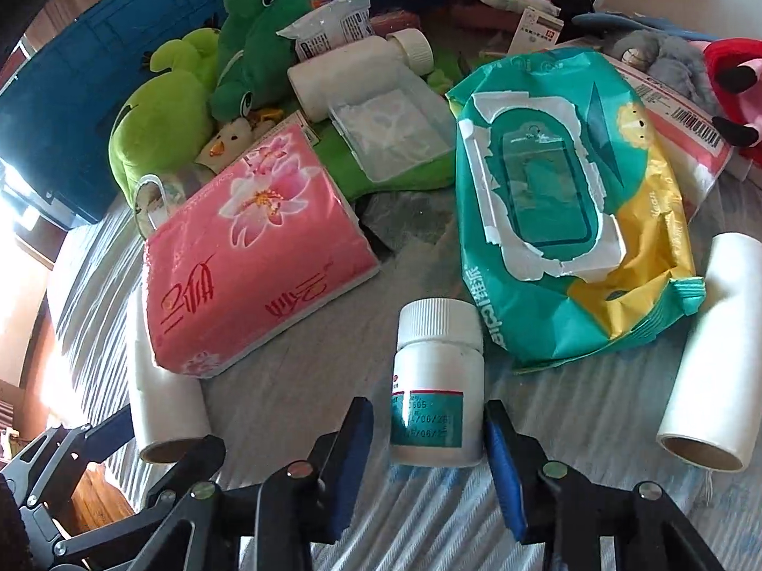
To fit around the small white pill bottle at column 438, row 384, the fingers should spread 0.033 metres.
From one end to the other, the small white pill bottle at column 438, row 384 is roughly 0.059 metres.
Of the larger white bottle at column 350, row 74 and the small white pill bottle at column 438, row 384, nearest the camera position is the small white pill bottle.
